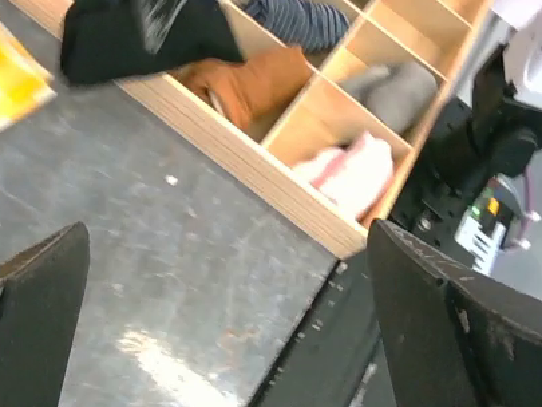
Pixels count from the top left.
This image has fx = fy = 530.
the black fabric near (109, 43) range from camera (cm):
30
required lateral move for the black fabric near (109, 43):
left
